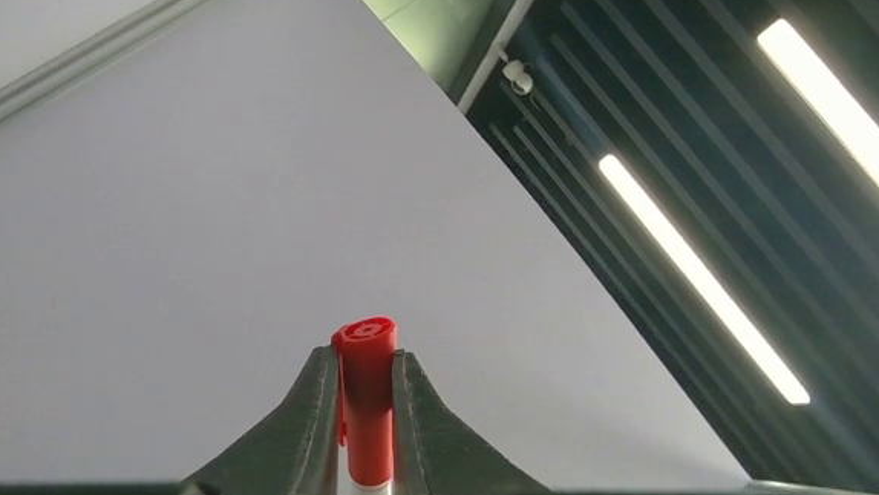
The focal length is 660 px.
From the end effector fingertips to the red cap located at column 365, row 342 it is 13 mm.
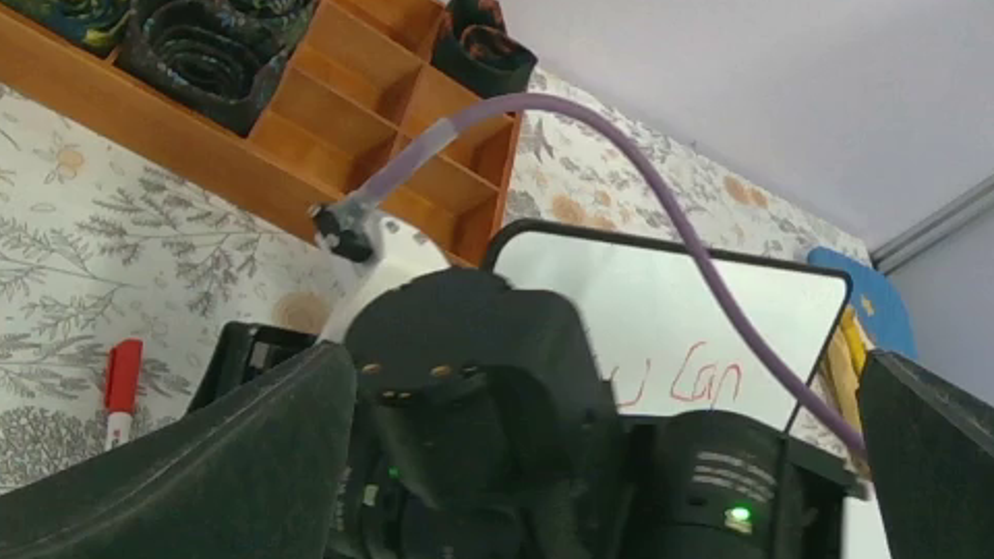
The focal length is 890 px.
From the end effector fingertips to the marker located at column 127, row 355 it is 392 mm.
